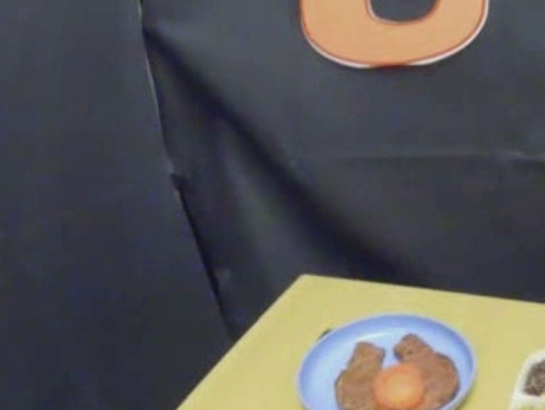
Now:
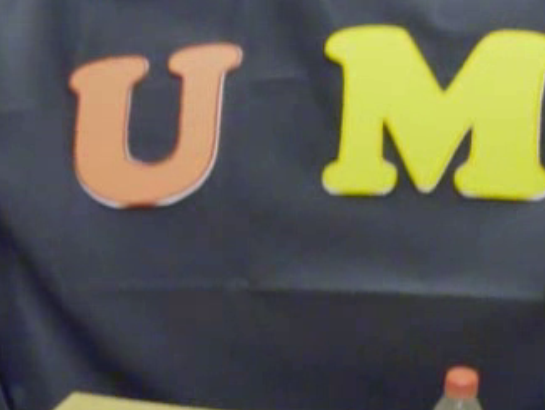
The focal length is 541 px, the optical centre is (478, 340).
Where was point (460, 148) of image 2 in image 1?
out of view
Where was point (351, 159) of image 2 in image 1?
out of view
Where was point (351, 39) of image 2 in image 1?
out of view
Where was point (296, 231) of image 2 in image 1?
out of view
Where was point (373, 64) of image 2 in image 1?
out of view
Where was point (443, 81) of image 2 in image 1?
out of view
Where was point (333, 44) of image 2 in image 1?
out of view
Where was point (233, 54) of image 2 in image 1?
out of view
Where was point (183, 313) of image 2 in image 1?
[447, 188]
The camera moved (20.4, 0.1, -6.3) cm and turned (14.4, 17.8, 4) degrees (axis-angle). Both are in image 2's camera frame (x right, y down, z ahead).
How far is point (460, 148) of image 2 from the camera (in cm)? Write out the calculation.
In image 1: out of view, so can't triangulate
Estimated depth ~ 77.3 cm
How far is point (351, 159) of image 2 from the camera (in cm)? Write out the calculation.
In image 1: out of view, so can't triangulate
Estimated depth ~ 76.4 cm
